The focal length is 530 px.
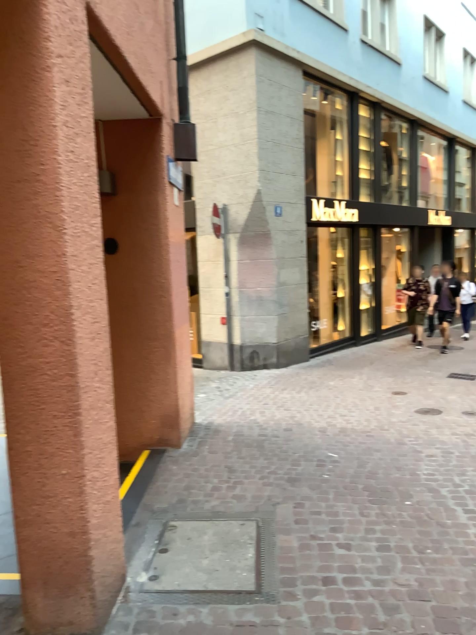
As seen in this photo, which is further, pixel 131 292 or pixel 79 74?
pixel 131 292

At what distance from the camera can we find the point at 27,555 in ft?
6.78

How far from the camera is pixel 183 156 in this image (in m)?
4.78

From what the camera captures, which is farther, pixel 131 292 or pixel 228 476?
pixel 131 292

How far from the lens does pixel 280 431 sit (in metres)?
4.86

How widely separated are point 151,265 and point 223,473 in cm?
179

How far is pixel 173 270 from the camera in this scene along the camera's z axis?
4602mm

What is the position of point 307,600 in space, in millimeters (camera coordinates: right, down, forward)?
(312, 1282, 2338)

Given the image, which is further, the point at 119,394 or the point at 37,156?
the point at 119,394

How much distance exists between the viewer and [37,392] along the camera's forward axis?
199 cm

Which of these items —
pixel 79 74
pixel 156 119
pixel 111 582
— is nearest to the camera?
pixel 79 74

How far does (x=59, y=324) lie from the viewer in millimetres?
1962

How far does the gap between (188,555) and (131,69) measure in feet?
8.65

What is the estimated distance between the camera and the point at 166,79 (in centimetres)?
446

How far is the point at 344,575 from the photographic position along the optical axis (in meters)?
2.51

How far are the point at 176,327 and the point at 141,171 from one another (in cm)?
137

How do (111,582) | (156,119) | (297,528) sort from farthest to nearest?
(156,119) → (297,528) → (111,582)

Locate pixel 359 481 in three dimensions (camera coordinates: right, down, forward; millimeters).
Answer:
(856, 1192, 3691)

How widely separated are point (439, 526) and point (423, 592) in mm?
707

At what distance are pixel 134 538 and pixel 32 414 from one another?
1.29 metres

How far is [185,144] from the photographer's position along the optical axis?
4781 mm

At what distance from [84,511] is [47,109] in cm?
152

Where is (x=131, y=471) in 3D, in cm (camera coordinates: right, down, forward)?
(-75, 115, 377)
